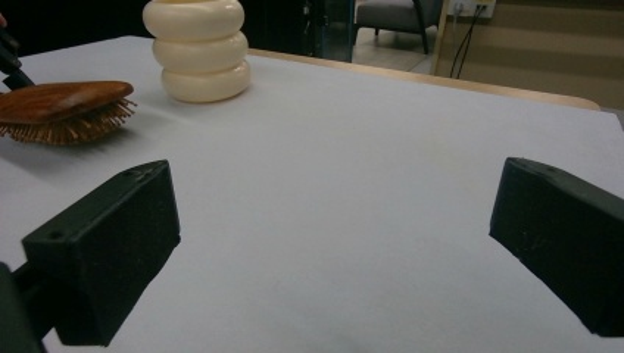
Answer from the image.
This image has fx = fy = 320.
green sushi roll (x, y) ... not found
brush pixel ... (59, 100)
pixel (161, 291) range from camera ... 15.8 cm
